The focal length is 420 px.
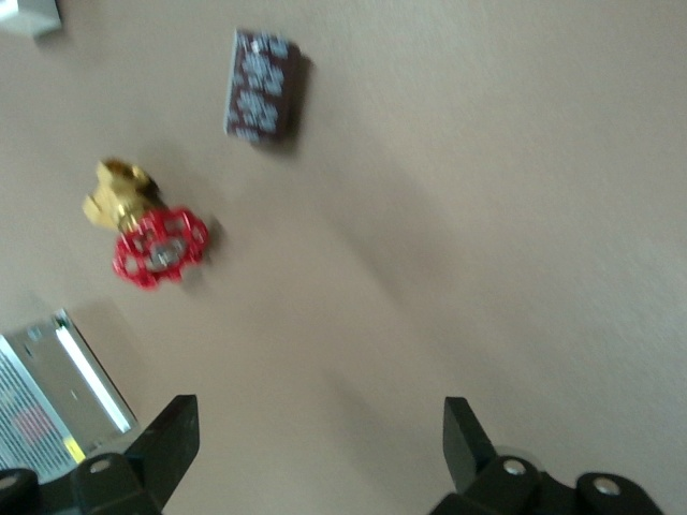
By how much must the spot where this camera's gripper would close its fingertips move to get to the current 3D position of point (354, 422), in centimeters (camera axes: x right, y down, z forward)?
(1.5, 3.4, 8.4)

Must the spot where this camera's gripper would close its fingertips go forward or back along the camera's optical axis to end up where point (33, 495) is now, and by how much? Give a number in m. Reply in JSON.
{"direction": "back", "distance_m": 0.066}

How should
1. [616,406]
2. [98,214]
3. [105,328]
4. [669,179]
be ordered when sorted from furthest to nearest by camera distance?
[105,328]
[98,214]
[616,406]
[669,179]

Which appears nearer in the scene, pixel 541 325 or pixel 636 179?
pixel 636 179

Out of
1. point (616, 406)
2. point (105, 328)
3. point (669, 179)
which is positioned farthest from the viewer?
point (105, 328)

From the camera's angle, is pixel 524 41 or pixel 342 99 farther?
pixel 342 99

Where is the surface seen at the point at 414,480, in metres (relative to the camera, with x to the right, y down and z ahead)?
(0.040, 0.130, 0.246)

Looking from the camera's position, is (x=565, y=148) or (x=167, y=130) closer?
(x=565, y=148)

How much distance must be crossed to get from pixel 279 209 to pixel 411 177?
7.4 centimetres

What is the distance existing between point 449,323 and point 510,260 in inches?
1.77

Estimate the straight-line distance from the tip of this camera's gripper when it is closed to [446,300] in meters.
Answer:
0.090

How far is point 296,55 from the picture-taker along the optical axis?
0.195 m

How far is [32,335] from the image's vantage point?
0.279m

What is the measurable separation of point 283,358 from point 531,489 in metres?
0.176

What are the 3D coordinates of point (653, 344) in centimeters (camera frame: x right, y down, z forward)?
(14.2, 3.9, 19.1)

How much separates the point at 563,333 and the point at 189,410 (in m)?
0.171

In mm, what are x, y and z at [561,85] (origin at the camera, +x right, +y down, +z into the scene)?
(92, -76, 177)

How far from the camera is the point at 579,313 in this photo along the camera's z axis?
0.647ft

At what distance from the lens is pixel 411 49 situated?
0.626ft

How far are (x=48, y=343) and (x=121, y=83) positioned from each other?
0.599 ft

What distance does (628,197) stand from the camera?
0.180 metres

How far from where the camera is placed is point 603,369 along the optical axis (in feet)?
0.657

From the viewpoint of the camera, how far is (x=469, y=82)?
0.187 meters

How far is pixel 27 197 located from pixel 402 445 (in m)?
0.296

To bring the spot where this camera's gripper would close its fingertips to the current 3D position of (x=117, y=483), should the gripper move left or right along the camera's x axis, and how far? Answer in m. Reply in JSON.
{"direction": "left", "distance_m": 0.043}

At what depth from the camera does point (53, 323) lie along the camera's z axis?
293 mm

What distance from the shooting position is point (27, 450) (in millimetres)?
290
